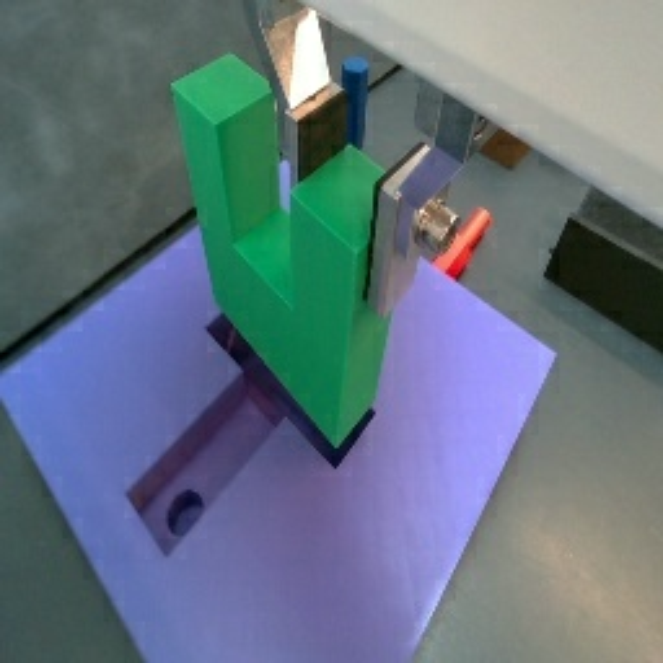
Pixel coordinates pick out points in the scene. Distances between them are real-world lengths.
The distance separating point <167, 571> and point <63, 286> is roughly 0.222 m.
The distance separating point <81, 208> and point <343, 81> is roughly 0.226 m.
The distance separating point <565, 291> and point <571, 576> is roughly 0.187 m.
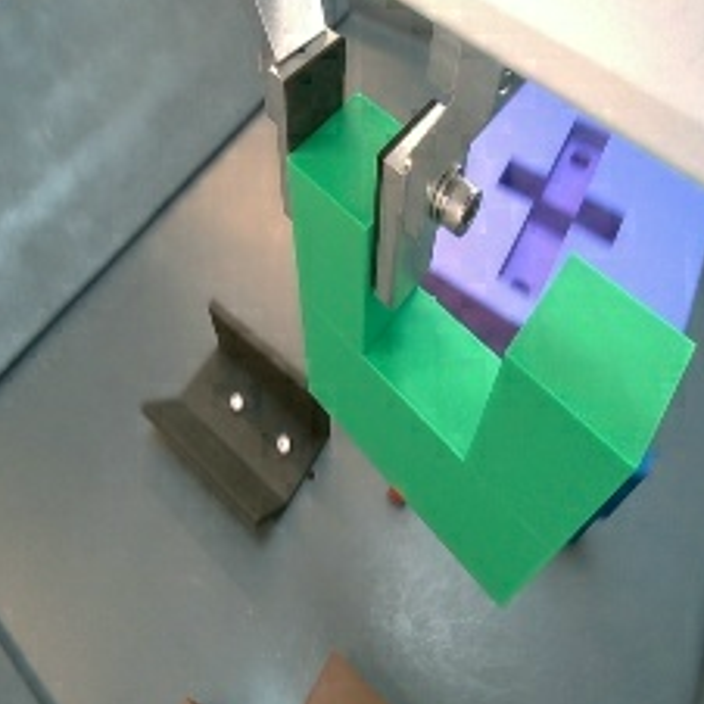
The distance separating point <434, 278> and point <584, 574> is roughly 0.197 m.
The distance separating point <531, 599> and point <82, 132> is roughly 0.505 m.
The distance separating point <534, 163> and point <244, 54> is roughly 0.349 m.
